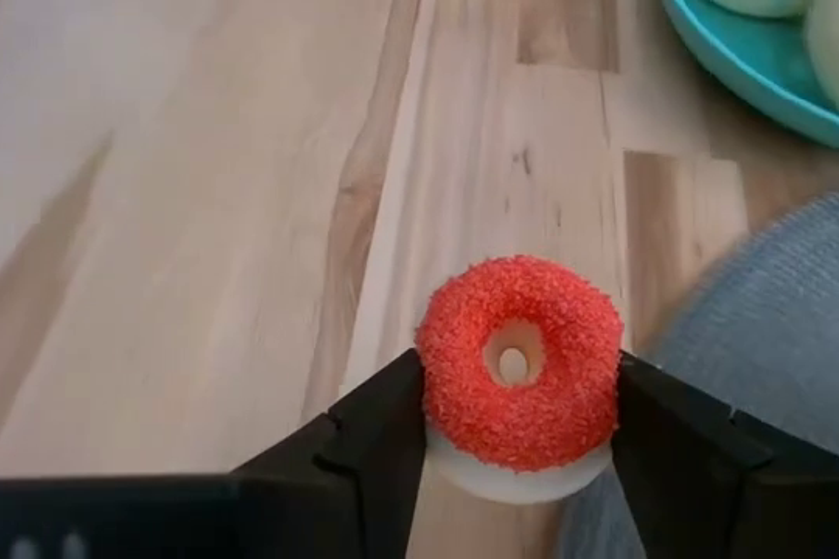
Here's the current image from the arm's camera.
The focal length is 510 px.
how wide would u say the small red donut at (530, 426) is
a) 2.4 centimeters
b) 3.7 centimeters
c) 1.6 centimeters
b
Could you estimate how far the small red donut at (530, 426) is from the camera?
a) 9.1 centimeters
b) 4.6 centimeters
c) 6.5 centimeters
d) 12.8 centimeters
a
